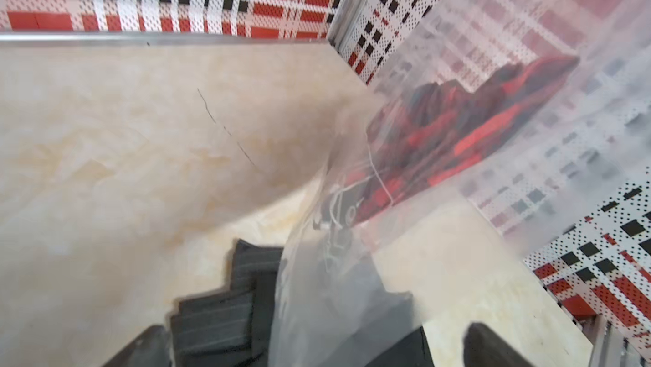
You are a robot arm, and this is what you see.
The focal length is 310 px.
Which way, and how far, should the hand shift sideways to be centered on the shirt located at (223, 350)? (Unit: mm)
77 to the left

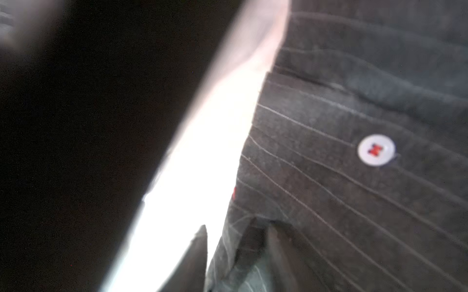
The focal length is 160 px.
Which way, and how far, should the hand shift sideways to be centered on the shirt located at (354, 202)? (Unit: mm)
50 to the right

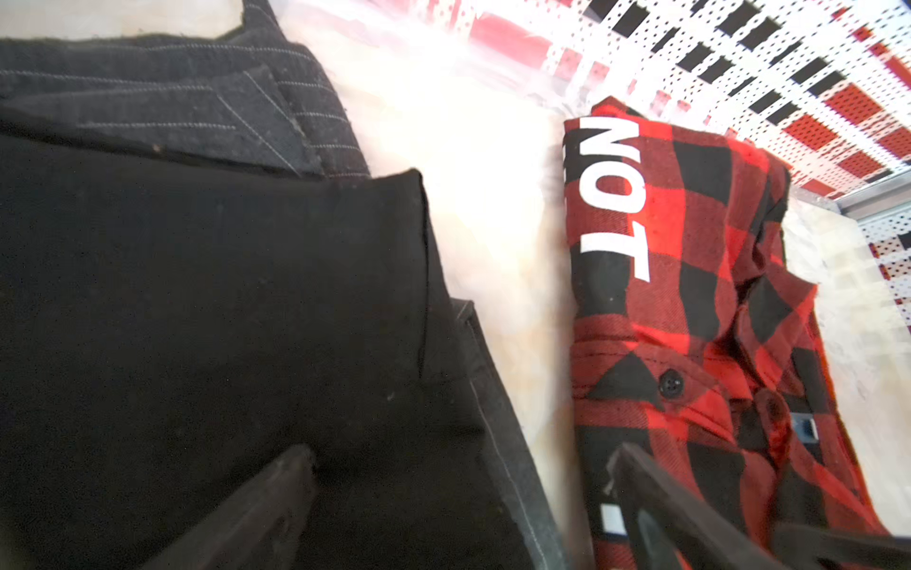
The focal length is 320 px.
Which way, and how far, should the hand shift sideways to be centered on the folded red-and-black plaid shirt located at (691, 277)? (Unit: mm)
124 to the right

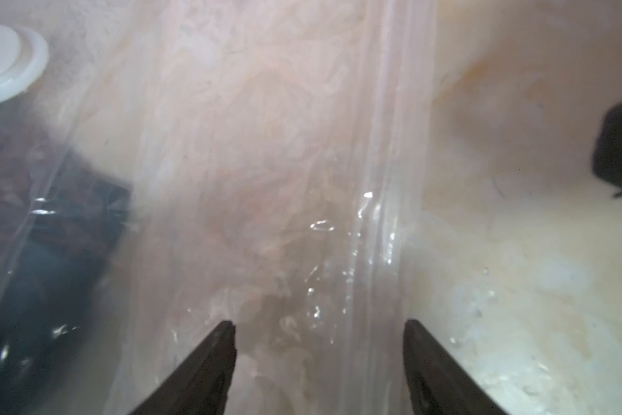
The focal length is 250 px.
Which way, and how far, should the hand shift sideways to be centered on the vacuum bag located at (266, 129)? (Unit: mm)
26 to the left

